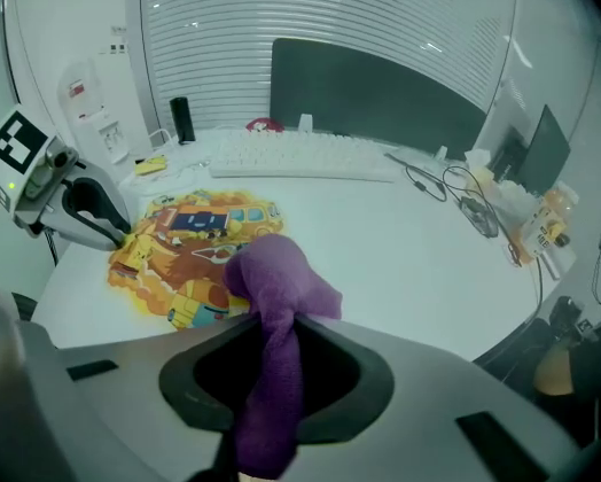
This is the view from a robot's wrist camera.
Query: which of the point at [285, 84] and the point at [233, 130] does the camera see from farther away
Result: the point at [233, 130]
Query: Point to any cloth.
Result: [275, 289]
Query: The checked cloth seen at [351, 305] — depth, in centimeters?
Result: not in this picture
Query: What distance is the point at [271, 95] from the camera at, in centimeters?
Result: about 38.5 cm
